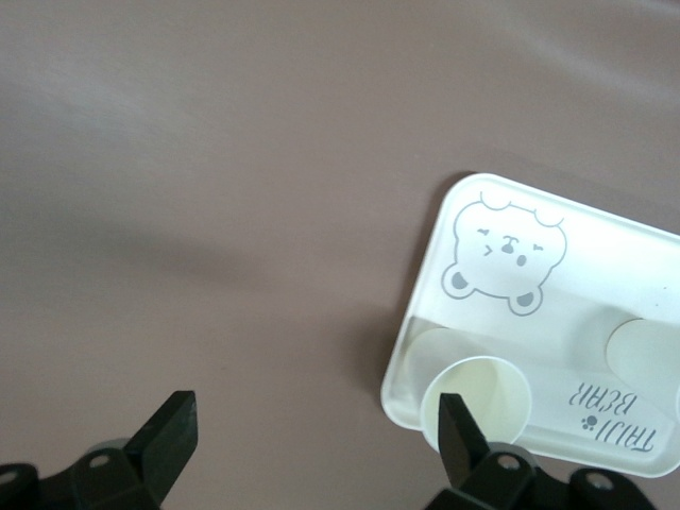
- Checking: how far is point [629, 95] from point [251, 196]? (Unit: inches) Just the number.
= 12.4
- What's the camera depth reading for point [251, 196]? (Unit: inches) Just the number.
= 12.3
- how far away is point [476, 398] from the camera in this shot
(Unit: inches) Just the number.
= 13.2
- What's farther from the viewpoint: point [589, 140] or point [48, 82]?
= point [589, 140]
- Report the depth value at point [629, 95]. (Unit: inches) Just the number.
= 13.0
- Point [387, 362] is how far from point [48, 82]? (Unit: inches) Just the number.
= 12.9
- Between point [589, 140] and point [476, 398], what's the distance? (Unit: inches) Just the number.
= 9.1
